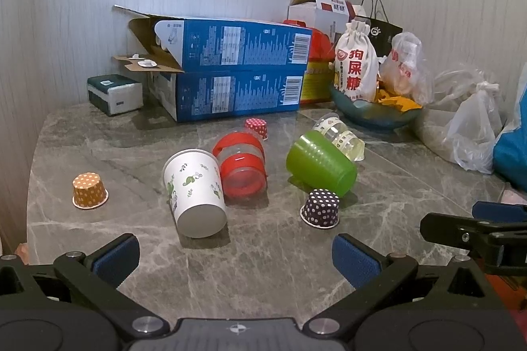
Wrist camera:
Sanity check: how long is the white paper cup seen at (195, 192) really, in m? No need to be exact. Around 0.10 meters.
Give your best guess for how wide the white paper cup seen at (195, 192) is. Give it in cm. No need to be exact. Around 6 centimeters.
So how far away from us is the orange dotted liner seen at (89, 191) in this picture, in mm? Around 326 millimeters.
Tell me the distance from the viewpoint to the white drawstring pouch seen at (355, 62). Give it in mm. Around 582 millimeters.
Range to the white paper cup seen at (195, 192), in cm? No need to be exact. Around 29 centimeters.
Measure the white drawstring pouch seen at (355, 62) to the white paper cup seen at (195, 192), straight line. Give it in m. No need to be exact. Around 0.49 meters.
